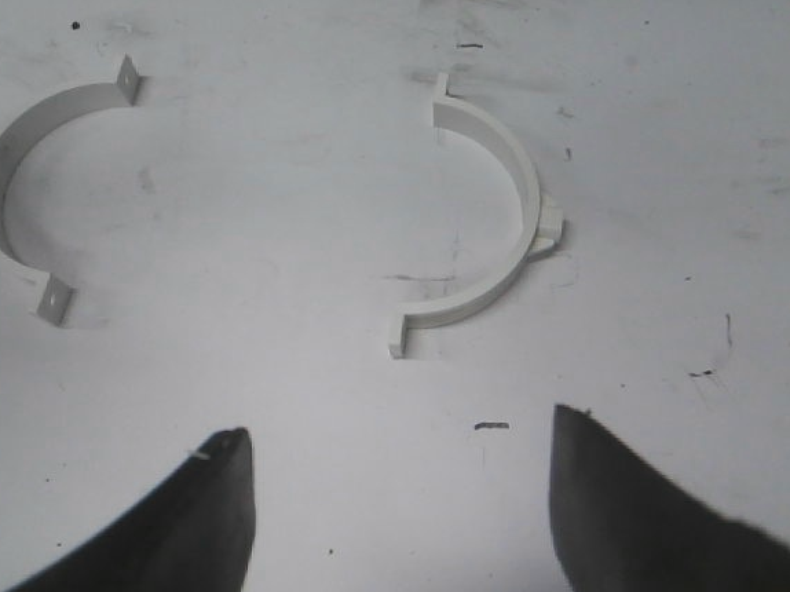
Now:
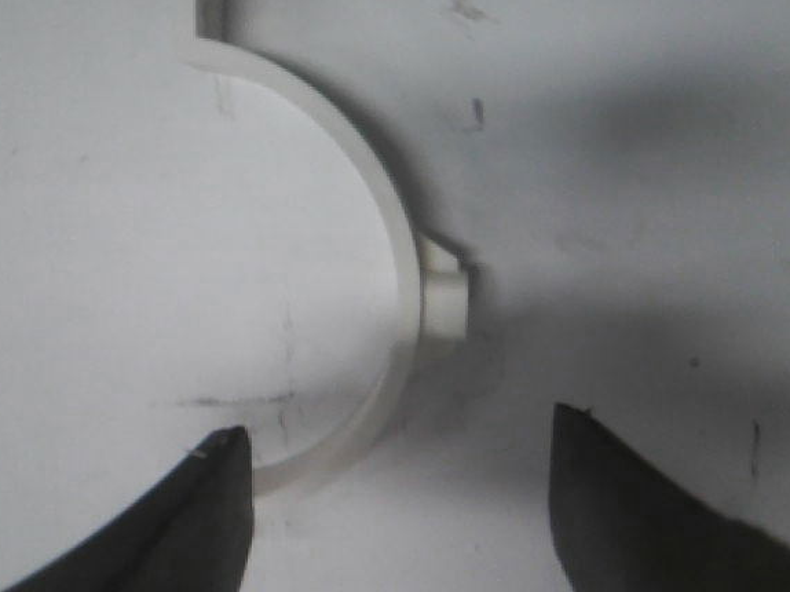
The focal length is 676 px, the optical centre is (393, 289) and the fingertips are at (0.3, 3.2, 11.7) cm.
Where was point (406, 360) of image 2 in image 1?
[524, 252]
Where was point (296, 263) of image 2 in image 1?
[465, 211]
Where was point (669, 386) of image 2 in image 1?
[674, 290]
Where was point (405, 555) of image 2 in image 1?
[513, 378]
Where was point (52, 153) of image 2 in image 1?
[347, 153]
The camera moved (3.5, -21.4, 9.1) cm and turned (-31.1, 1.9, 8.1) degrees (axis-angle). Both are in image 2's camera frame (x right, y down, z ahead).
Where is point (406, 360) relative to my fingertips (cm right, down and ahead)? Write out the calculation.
In image 1: (524, 252)
Lens distortion: small
Without the rotation = (524, 252) rotated by (31.1, -1.9, -8.1) degrees = (488, -191)
Parallax in y = -191 - 360 = -551 px
Pixels from centre = -191 - 289 = -480 px
Depth = (focal length × move down - pixels from centre × move ahead) / parallax = (676 × (-21.4) - (-480) × 9.1) / (-551) = (-14466.4 - (-4368)) / (-551) = -10098.4 / (-551) = 18.3 cm
Right of the camera = (x - centre x) × depth / focal length = (406 - 393) × 18.3 / 676 = 0.4 cm
Down from the camera = (y - centre y) × depth / focal length = (360 - 289) × 18.3 / 676 = 1.9 cm
Offset = (right, down, depth) - fingertips = (0.4, 1.9, 18.3) - (0.3, 3.2, 11.7) = (0.1, -1.3, 6.6) cm
Between the fingers? no
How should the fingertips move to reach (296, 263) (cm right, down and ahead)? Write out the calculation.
In image 1: (465, 211)
Lens distortion: small
Without the rotation = (465, 211) rotated by (31.1, -1.9, -8.1) degrees = (412, -242)
Parallax in y = -242 - 263 = -505 px
Pixels from centre = -242 - 289 = -531 px
Depth = (focal length × move down - pixels from centre × move ahead) / parallax = (676 × (-21.4) - (-531) × 9.1) / (-505) = (-14466.4 - (-4832.1)) / (-505) = -9634.3 / (-505) = 19.1 cm
Right of the camera = (x - centre x) × depth / focal length = (296 - 393) × 19.1 / 676 = -2.7 cm
Down from the camera = (y - centre y) × depth / focal length = (263 - 289) × 19.1 / 676 = -0.7 cm
Offset = (right, down, depth) - fingertips = (-2.7, -0.7, 19.1) - (0.3, 3.2, 11.7) = (-3.0, -3.9, 7.4) cm
Between the fingers? no
